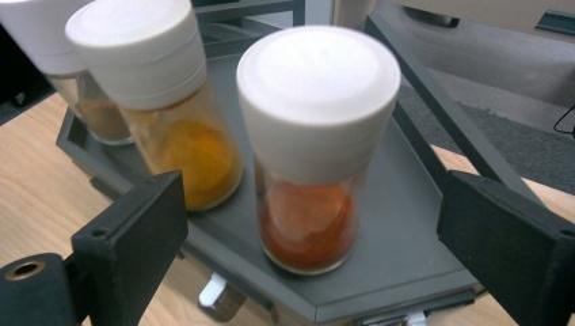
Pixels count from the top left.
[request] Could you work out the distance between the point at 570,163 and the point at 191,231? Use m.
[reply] Somewhere around 1.497 meters.
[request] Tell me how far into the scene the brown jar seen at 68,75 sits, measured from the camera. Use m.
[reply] Roughly 0.193 meters.
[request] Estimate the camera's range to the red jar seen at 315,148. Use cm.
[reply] Estimated at 9.4 centimeters.
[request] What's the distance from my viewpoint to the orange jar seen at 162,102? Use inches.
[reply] Close to 5.5 inches.
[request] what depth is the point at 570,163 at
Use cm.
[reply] 113.6 centimeters from the camera.
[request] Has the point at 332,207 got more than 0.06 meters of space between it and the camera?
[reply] Yes
